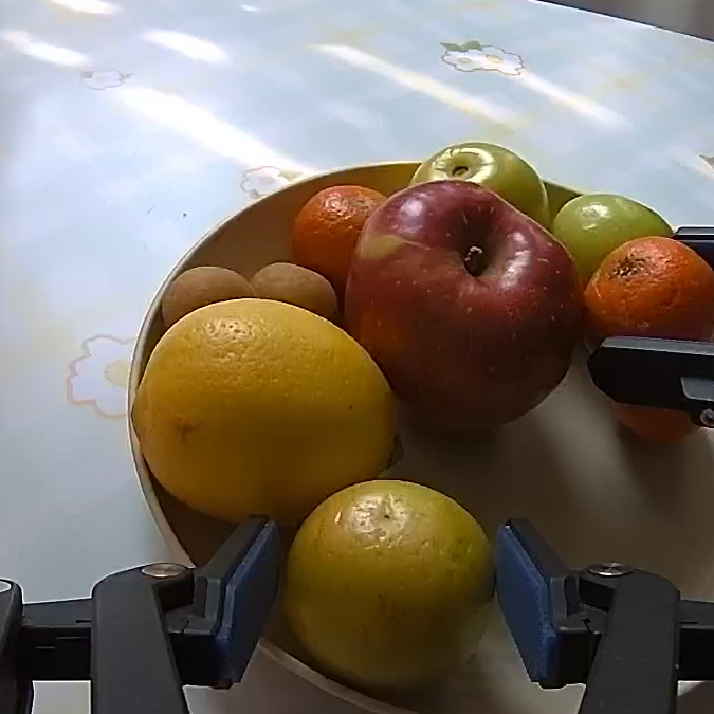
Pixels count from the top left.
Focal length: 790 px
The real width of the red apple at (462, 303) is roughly 62 mm.
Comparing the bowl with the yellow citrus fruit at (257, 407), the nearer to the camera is the yellow citrus fruit.
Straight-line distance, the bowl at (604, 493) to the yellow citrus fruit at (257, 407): 110 mm.
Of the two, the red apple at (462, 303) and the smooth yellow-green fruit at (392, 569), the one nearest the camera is the smooth yellow-green fruit.
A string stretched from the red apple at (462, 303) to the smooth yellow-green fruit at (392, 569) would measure 70 mm.
